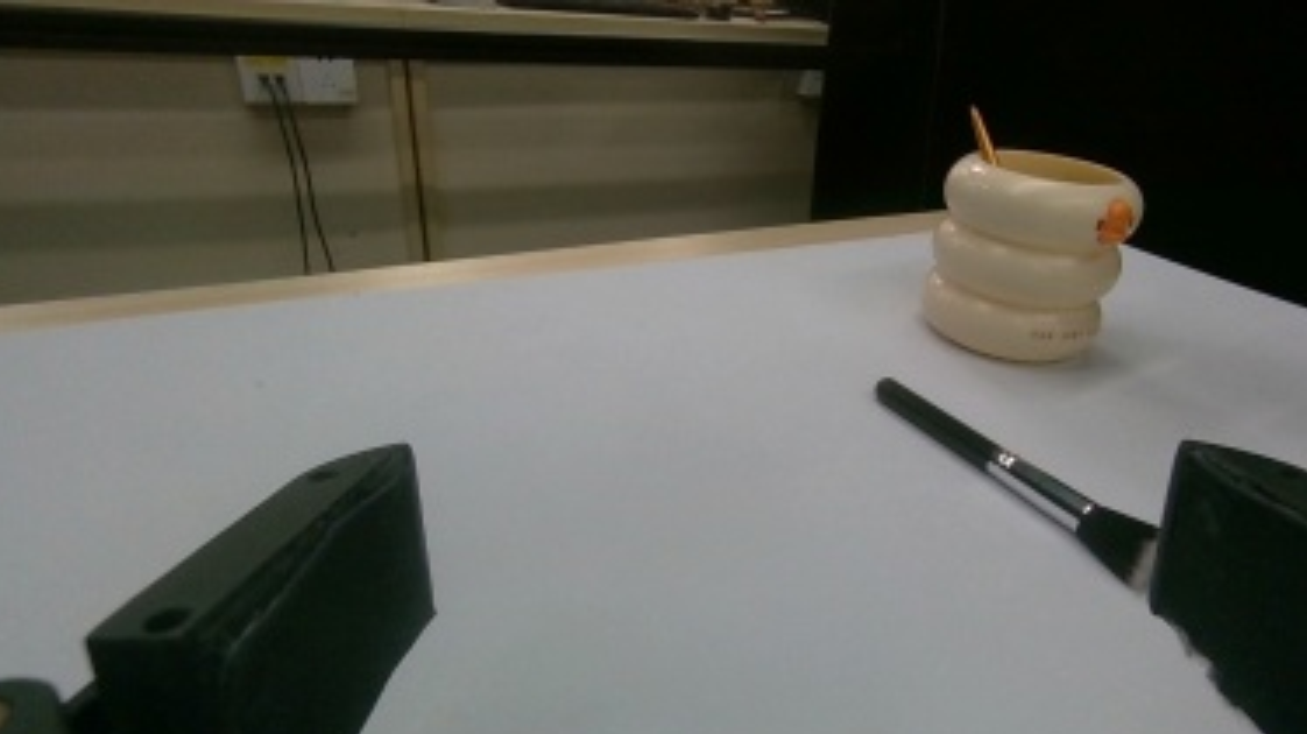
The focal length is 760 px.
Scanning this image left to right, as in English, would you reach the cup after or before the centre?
after
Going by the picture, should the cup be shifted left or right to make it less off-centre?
left
